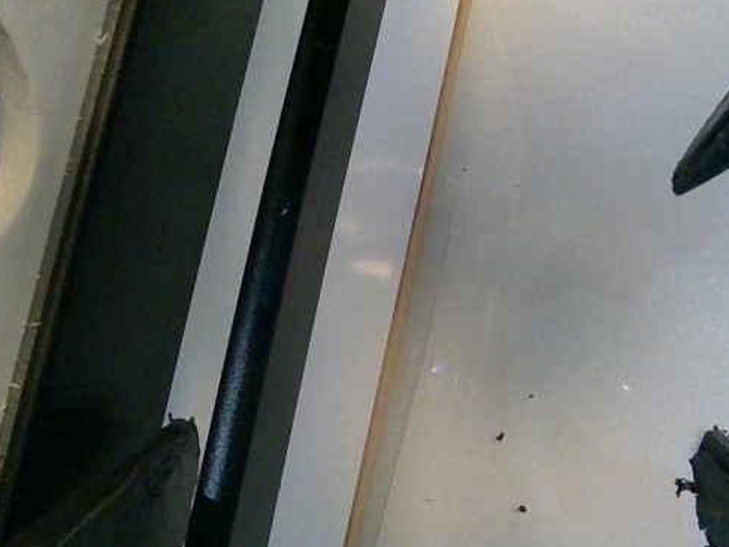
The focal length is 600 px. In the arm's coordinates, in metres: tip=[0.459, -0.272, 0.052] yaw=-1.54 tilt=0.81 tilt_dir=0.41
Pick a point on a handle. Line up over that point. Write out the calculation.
Handle: pixel (262, 290)
Going straight down, the gripper lands at: (536, 456)
Offset right in the picture: about -0.018 m
Offset up in the picture: about 0.022 m
Picture right, in the arm's axes = (cos(yaw), sin(yaw)) = (cos(-1.54), sin(-1.54)) = (0.031, -1.000)
Picture up, in the arm's axes = (-sin(yaw), cos(yaw)) = (1.000, 0.031)
Move = offset right * picture right + offset up * picture up = -0.018 * (0.031, -1.000) + 0.022 * (1.000, 0.031) = (0.021, 0.019) m
Target = tip + move = (0.459, -0.272) + (0.021, 0.019) = (0.480, -0.253) m
Length of the move = sqrt(0.021^2 + 0.019^2) = 0.028 m
Already lined up (within 0.02 m)? 0.028 >= 0.02, so no
